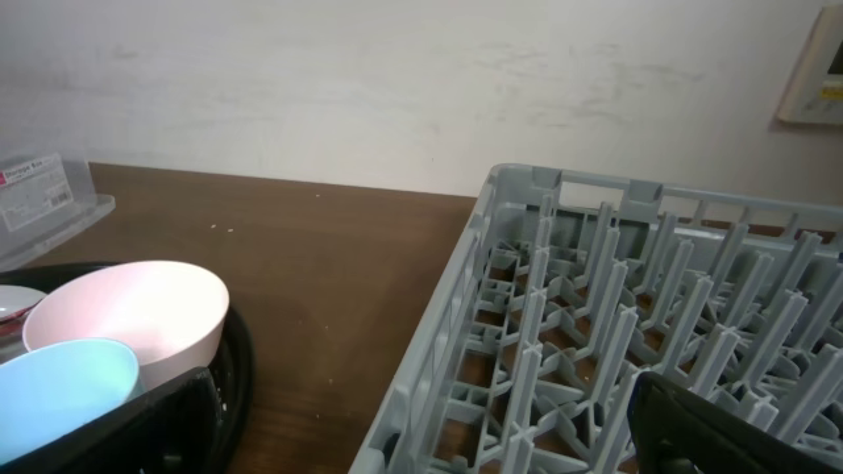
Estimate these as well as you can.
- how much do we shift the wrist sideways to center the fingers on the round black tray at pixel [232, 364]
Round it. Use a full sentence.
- The lateral move that lines the hand up with the round black tray is 13 cm left.
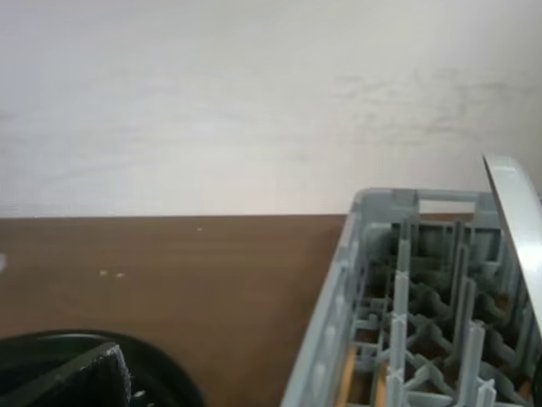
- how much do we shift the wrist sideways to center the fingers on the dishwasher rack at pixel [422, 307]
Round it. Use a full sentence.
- The lateral move that lines the hand up with the dishwasher rack is 10 cm right.
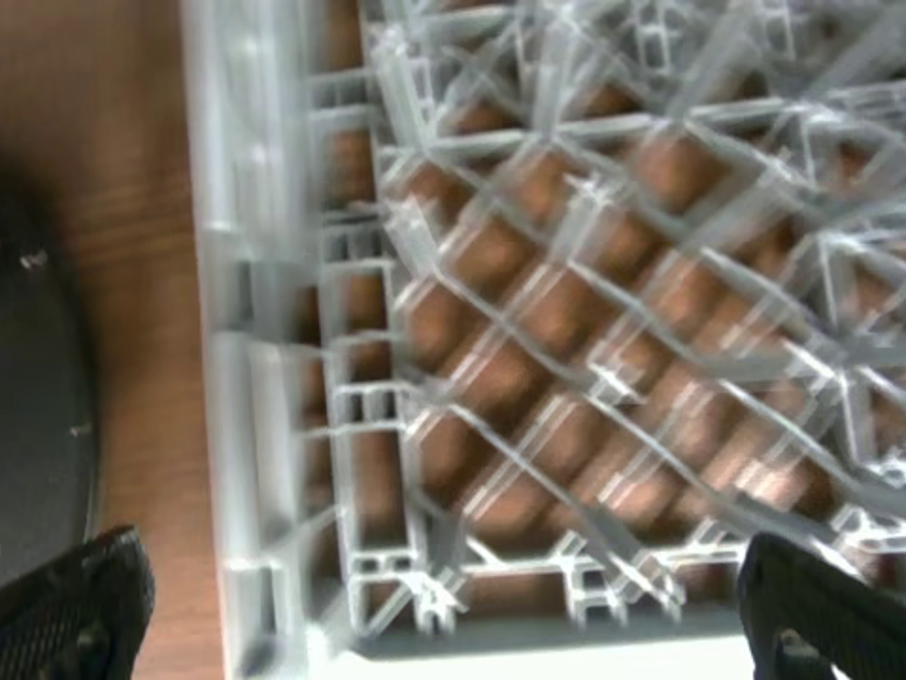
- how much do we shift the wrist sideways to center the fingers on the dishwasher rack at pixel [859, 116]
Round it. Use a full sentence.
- The lateral move that lines the hand up with the dishwasher rack is 17 cm right.
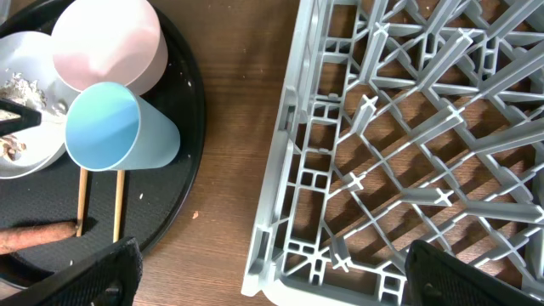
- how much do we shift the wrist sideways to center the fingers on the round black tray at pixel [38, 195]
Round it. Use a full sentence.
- The lateral move that lines the hand up with the round black tray is 28 cm left.
